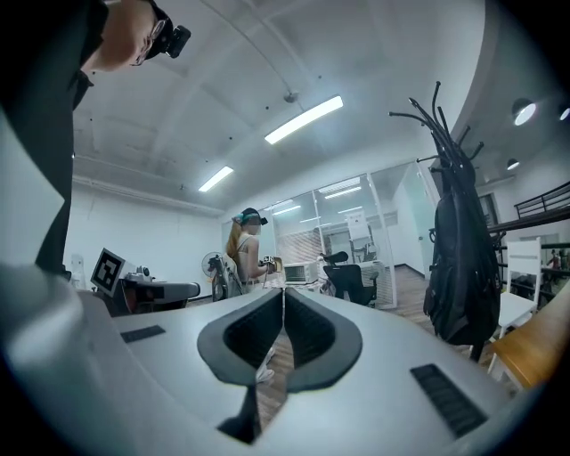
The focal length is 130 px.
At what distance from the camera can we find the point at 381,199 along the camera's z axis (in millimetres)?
1983

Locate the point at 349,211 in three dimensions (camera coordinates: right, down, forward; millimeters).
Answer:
(1071, -211, 2166)

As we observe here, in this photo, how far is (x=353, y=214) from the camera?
2.119 meters

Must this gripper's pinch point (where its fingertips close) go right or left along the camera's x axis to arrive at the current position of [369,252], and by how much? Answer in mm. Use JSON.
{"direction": "right", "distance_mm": 1314}

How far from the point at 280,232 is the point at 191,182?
3234 millimetres

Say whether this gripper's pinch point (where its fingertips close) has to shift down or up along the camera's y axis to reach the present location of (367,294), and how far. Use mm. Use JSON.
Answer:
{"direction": "down", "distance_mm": 817}

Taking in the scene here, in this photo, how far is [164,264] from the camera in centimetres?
255.0

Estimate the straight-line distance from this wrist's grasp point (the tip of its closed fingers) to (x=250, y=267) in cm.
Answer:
90.5

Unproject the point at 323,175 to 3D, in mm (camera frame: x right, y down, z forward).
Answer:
(721, -949, 2482)

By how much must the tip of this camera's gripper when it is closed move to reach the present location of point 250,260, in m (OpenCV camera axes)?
(-0.254, 0.214, 0.842)

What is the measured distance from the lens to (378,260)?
183.2 centimetres

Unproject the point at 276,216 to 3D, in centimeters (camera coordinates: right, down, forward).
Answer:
(-21.8, -15.6, 294.2)

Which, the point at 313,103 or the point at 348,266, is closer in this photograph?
the point at 348,266

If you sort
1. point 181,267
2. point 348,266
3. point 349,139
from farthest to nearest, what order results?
point 181,267 → point 349,139 → point 348,266

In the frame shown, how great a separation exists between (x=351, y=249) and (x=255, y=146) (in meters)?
2.819

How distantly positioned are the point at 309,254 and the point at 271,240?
0.924 metres

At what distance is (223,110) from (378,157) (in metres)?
2.817

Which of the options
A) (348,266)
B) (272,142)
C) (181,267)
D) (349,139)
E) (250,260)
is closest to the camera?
(250,260)

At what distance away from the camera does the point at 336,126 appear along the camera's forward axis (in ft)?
6.930

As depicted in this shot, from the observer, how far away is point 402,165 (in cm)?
174.3

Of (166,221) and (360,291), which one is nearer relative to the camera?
(360,291)

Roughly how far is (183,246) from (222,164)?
7.797 feet

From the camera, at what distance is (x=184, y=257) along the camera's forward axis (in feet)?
9.833

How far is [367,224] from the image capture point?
197.7 cm

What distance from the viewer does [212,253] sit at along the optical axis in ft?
11.608

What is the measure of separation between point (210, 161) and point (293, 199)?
2.283 m

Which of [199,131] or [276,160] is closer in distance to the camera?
[199,131]
